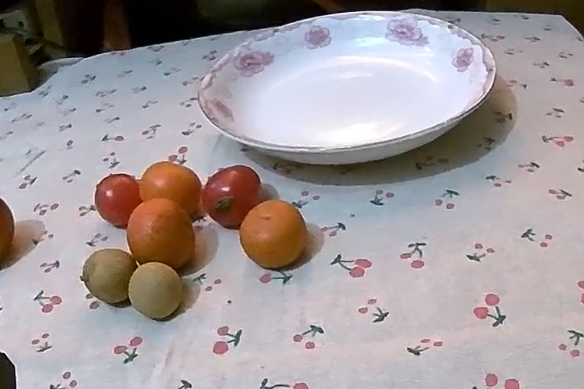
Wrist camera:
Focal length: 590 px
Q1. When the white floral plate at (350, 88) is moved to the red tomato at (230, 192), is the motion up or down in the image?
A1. down

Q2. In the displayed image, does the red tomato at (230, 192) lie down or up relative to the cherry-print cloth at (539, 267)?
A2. up

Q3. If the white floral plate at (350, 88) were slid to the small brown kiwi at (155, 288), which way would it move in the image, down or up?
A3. down

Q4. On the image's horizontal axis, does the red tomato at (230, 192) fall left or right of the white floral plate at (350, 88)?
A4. left

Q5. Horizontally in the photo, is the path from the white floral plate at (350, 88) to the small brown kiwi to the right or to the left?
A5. left

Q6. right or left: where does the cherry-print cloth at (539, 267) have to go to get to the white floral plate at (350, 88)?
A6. left

